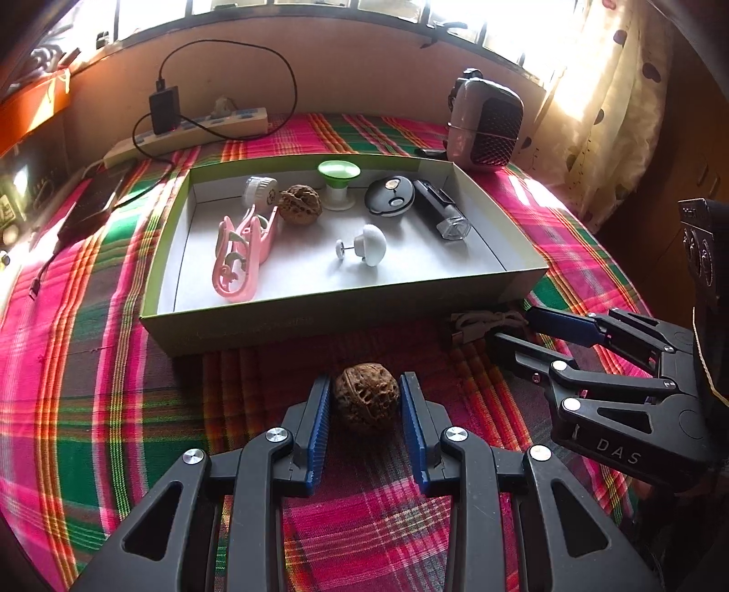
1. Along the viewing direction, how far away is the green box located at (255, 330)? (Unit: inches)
4.8
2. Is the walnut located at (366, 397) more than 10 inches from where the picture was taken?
No.
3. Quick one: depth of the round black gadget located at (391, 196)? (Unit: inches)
8.1
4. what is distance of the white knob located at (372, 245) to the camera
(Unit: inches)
6.4
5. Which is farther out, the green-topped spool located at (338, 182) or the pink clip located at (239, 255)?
green-topped spool
